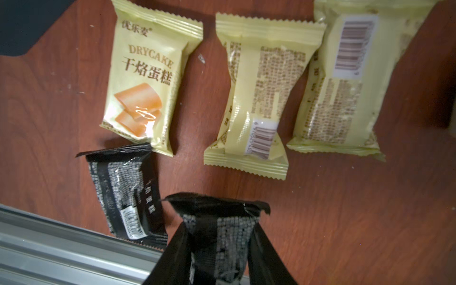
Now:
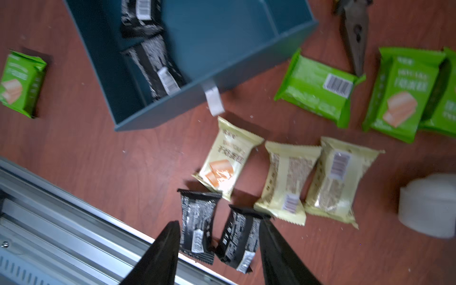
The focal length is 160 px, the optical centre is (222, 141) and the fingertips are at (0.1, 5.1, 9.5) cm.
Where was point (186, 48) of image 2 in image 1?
out of view
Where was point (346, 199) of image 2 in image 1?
[367, 113]
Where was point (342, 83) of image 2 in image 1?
out of view
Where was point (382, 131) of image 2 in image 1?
out of view
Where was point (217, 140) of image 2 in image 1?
[117, 46]
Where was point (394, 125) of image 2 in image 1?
out of view
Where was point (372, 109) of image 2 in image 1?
out of view
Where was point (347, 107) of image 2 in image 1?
out of view
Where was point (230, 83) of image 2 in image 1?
out of view
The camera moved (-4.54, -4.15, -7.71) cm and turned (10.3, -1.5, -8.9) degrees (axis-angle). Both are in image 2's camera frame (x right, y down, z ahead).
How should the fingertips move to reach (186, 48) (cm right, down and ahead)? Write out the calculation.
Match in image 1: out of view, so can't triangulate
Depth by eye ≈ 19.2 cm
Right of the camera ≈ -4.4 cm
Down from the camera ≈ -10.3 cm
Offset = (right, down, depth) − fingertips = (-4.4, -10.3, 19.2) − (0.1, 5.1, 9.5) = (-4.5, -15.4, 9.7) cm
Is that point where the fingertips would close? no
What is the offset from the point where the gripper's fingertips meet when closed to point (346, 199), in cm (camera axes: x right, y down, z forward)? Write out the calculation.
Match in image 1: (367, 113)
Lens distortion: small, but non-square pixels can throw off triangulation
Depth by eye ≈ 15.9 cm
Right of the camera ≈ 12.3 cm
Down from the camera ≈ 5.4 cm
Offset = (right, down, depth) − fingertips = (12.3, 5.4, 15.9) − (0.1, 5.1, 9.5) = (12.2, 0.3, 6.4) cm
Is that point where the fingertips would close? no
